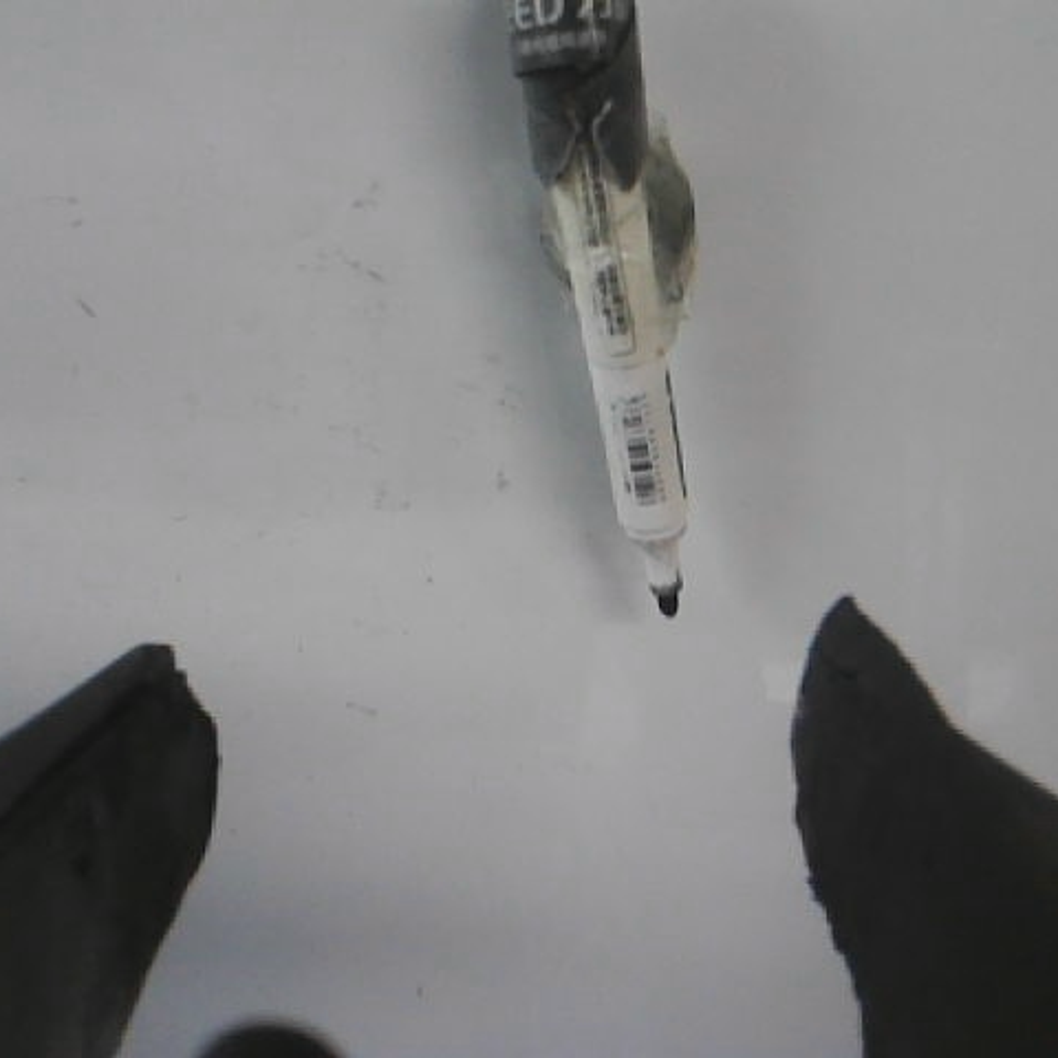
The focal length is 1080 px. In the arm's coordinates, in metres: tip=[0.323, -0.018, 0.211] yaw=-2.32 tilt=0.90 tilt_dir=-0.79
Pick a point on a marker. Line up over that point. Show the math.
Marker: pixel (620, 214)
Going straight down, the gripper lands at: (432, 1006)
Offset right in the picture ≈ 0.019 m
Offset up in the picture ≈ 0.101 m
Picture right, in the arm's axes = (cos(yaw), sin(yaw)) = (cos(-2.32), sin(-2.32)) = (-0.681, -0.732)
Picture up, in the arm's axes = (-sin(yaw), cos(yaw)) = (0.732, -0.681)
Move = offset right × picture right + offset up × picture up = 0.019 × (-0.681, -0.732) + 0.101 × (0.732, -0.681) = (0.061, -0.083) m
Goal = tip + move = (0.323, -0.018) + (0.061, -0.083) = (0.384, -0.101) m
Length of the move = √(0.061² + (-0.083)²) = 0.103 m
Lined up to begin with (within 0.02 m)? 0.103 ≥ 0.02, so no
